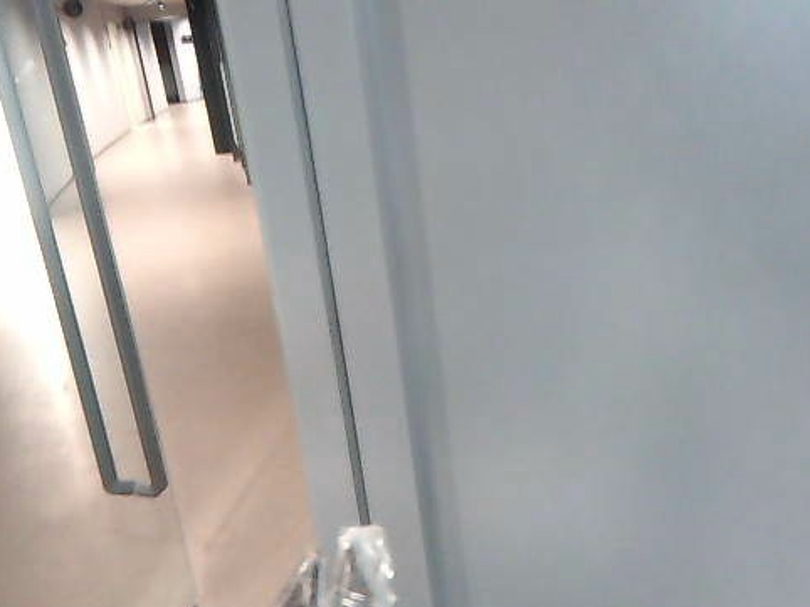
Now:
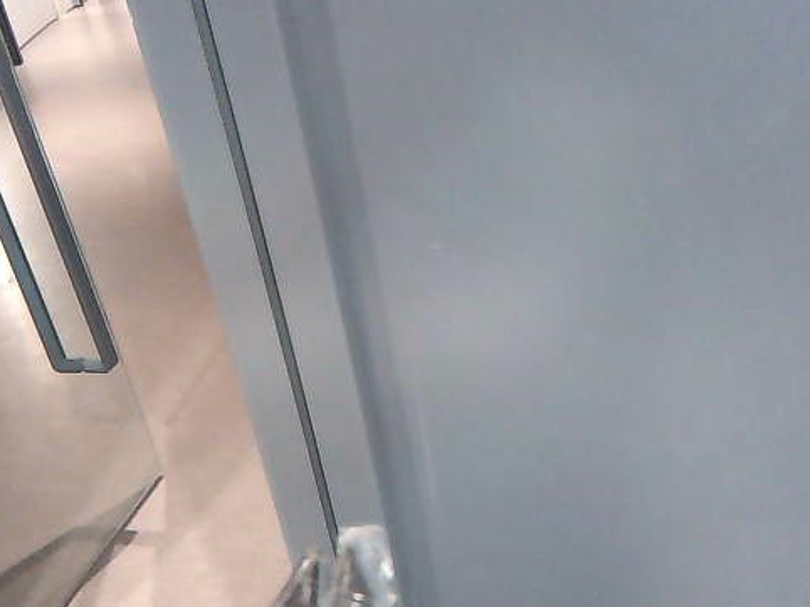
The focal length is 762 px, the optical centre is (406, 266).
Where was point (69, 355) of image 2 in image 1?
[121, 474]
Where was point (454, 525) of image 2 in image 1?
out of view
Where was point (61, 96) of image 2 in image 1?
[129, 204]
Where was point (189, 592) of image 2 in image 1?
out of view
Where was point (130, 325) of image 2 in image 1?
[175, 440]
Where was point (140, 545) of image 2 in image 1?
out of view
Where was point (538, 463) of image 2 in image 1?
out of view
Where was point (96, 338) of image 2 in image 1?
[148, 464]
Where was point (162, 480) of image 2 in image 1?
out of view
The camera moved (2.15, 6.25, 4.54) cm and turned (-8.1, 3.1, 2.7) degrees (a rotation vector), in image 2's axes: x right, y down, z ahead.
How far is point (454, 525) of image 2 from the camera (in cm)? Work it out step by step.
In image 1: out of view, so can't triangulate
Depth by eye ~ 31.8 cm
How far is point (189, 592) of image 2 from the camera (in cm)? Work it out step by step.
In image 1: out of view, so can't triangulate
Depth by eye ~ 151.6 cm
